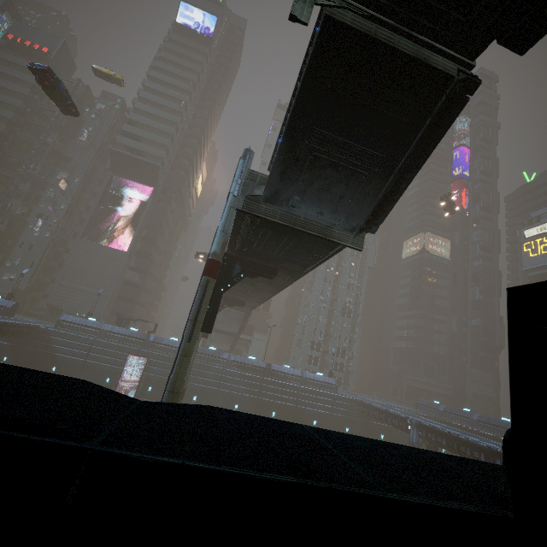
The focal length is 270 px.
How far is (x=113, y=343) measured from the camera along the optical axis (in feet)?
123

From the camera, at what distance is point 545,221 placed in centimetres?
6238

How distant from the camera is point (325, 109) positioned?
874 cm

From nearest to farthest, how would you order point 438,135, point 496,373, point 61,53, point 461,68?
1. point 461,68
2. point 438,135
3. point 61,53
4. point 496,373

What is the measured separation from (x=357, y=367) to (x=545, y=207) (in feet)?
201

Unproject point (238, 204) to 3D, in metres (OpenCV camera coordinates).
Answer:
(-1.36, -2.70, 10.73)

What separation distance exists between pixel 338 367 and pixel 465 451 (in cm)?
3419

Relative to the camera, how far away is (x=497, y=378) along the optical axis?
65812mm

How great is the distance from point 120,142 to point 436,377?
8539cm

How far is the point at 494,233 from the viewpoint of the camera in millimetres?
72875

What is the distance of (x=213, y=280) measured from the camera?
15.5 metres

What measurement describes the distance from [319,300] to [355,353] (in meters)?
14.8

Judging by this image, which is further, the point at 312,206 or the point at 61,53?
the point at 61,53

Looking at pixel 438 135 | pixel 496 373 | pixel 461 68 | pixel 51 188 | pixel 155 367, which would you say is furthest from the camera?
pixel 496 373

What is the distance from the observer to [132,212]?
7212 cm

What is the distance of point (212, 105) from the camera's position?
2650 inches

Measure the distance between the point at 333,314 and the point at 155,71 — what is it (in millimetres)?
66232

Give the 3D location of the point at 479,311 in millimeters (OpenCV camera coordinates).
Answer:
(49744, 9204, 66188)

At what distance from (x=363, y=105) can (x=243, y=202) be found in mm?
5240

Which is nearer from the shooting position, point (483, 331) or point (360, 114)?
point (360, 114)

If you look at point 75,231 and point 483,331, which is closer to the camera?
point 75,231

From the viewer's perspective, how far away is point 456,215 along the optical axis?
7812 centimetres

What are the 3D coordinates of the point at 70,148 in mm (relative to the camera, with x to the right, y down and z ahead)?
(-40797, -25165, 54969)
